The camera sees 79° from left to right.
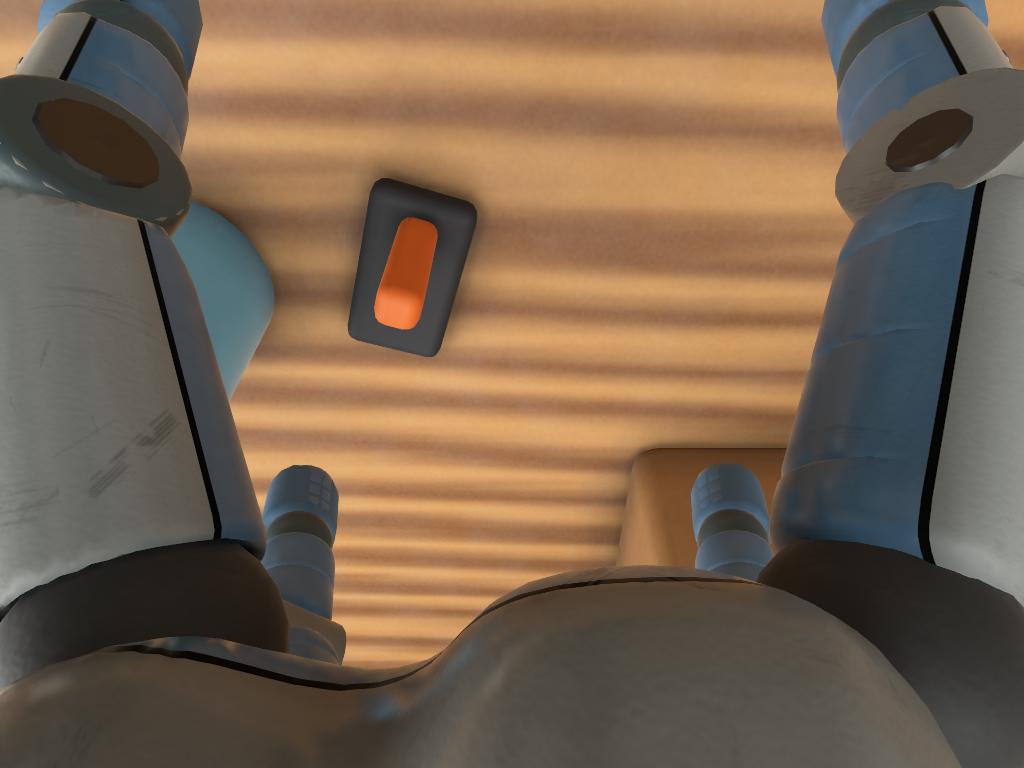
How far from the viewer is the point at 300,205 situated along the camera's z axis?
1.211 feet

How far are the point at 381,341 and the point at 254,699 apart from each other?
371mm

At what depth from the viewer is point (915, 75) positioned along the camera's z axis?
0.078 m

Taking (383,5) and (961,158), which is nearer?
(961,158)

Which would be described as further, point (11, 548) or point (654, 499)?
point (654, 499)

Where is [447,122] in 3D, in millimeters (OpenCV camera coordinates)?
(-35, -142, 339)

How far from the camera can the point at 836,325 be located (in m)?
0.065

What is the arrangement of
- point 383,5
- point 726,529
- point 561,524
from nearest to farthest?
1. point 726,529
2. point 383,5
3. point 561,524

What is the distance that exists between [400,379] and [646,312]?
180 mm

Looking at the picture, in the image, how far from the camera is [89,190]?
6.5 cm

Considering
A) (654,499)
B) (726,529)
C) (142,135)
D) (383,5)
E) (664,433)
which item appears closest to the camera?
(142,135)

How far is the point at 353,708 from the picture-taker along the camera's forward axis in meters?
0.043

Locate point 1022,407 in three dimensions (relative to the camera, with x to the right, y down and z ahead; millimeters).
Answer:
(42, 2, 51)

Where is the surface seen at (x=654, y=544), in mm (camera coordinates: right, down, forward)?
(99, 111, 432)

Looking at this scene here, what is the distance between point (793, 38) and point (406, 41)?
0.194m

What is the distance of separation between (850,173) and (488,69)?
0.939ft

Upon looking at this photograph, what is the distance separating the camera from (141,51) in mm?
86

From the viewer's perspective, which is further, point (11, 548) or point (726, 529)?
point (726, 529)

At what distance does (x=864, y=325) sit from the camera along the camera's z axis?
6.1cm

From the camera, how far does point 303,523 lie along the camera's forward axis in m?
0.171

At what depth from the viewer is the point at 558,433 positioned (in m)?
0.487

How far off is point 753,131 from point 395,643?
0.611 metres

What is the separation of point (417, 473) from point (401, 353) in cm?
12.4
